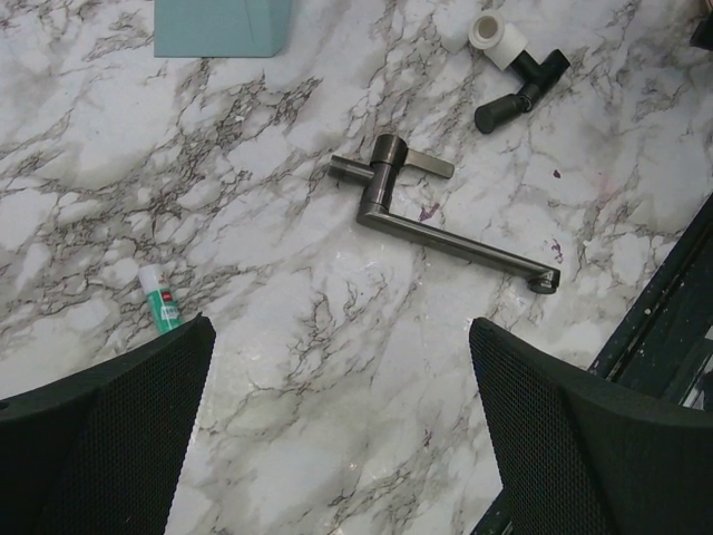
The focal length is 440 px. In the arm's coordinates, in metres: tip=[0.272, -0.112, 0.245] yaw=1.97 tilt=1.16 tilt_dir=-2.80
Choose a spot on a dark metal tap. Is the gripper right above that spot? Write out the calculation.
Dark metal tap: at (392, 155)
Going straight down, the gripper lands at: (320, 370)
Error right in the image ≈ 0.059 m
Error up in the image ≈ 0.187 m
Image right, in the arm's axes = (cos(yaw), sin(yaw)) = (cos(1.97), sin(1.97)) = (-0.389, 0.921)
Image up, in the arm's axes = (-sin(yaw), cos(yaw)) = (-0.921, -0.389)
Move = error right × image right + error up × image up = 0.059 × (-0.389, 0.921) + 0.187 × (-0.921, -0.389) = (-0.195, -0.018) m
New position = tip + move = (0.272, -0.112) + (-0.195, -0.018) = (0.077, -0.130) m
Length of the move = √((-0.195)² + (-0.018)²) = 0.196 m
Lined up (within 0.02 m)? 0.196 ≥ 0.02, so no
